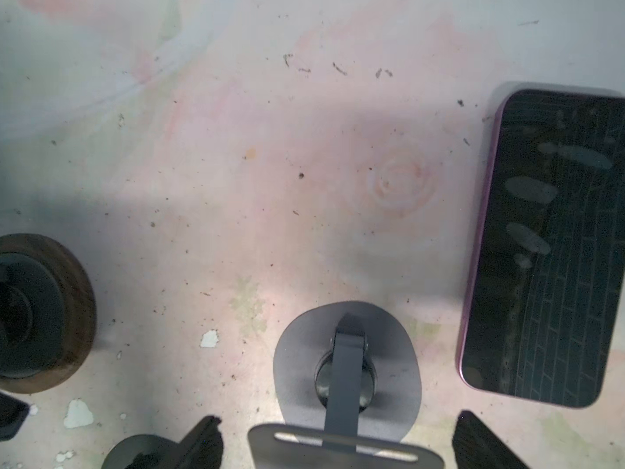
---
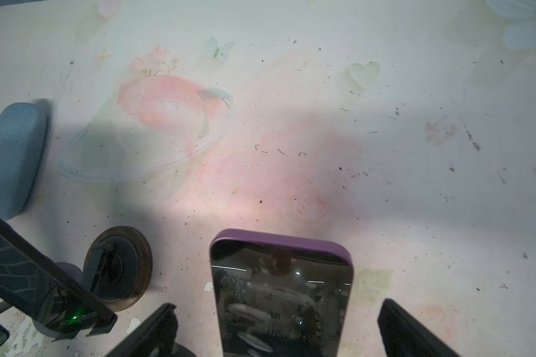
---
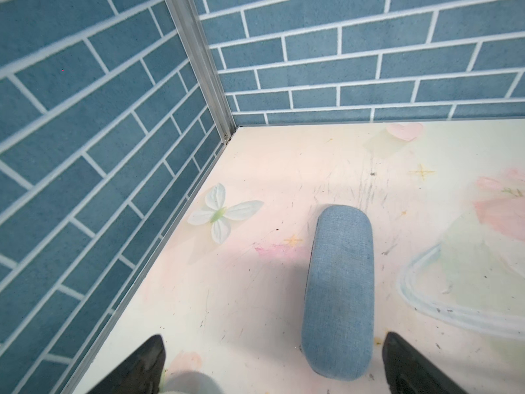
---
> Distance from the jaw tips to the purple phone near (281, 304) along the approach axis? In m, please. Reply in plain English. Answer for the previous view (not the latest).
0.006 metres ahead.
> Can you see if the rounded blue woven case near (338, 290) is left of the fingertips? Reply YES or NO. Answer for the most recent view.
NO
